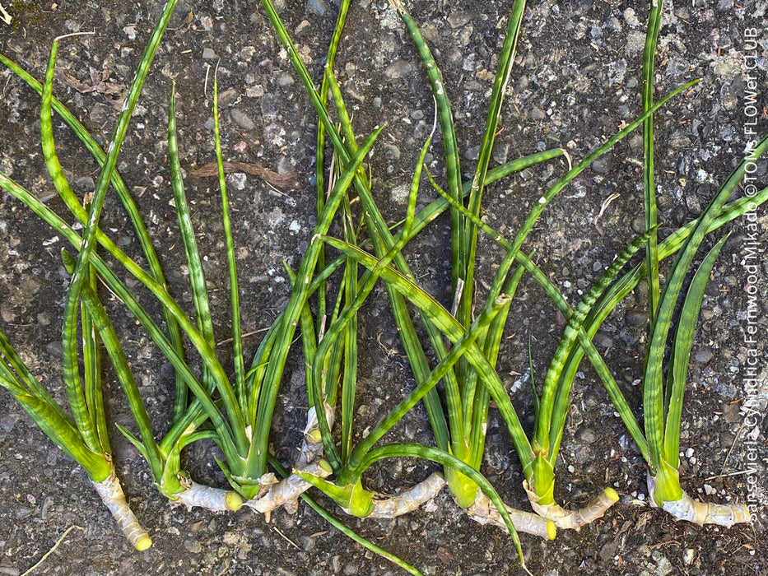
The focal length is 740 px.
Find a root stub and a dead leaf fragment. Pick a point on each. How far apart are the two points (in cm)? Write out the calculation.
Root stub: pixel (703, 510), depth ≈ 48.1 cm
Dead leaf fragment: pixel (251, 170), depth ≈ 48.6 cm
Offset across the image ≈ 37.0 cm
Depth offset = 48.6 − 48.1 = 0.5 cm
Straight-line distance = √(offset across the image² + depth offset²) = √(37.0² + 0.5²) = 37.0 cm
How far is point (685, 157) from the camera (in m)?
0.49
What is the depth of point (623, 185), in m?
0.49
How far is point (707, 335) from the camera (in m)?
0.49
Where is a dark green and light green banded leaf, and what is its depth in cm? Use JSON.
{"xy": [295, 314], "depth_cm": 45.2}
